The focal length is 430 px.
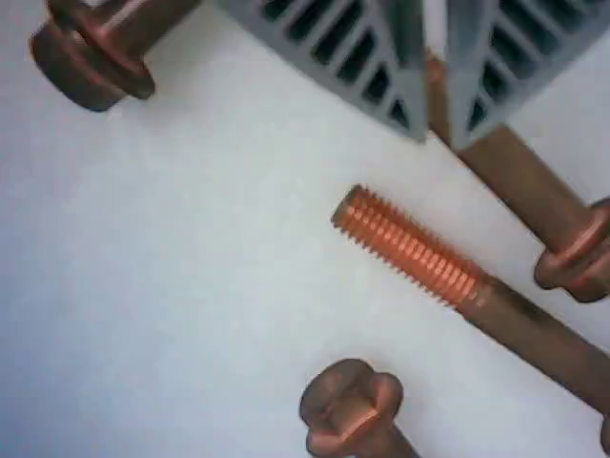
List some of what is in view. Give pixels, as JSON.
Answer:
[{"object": "threaded bolt", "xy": [410, 250]}]

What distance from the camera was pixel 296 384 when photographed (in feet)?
0.580

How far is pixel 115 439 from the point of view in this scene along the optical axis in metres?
0.161

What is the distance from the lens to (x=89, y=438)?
160 mm

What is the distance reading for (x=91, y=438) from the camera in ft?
0.527

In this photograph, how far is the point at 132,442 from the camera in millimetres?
161

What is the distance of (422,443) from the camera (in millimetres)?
169

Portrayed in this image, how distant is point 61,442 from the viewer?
159 millimetres
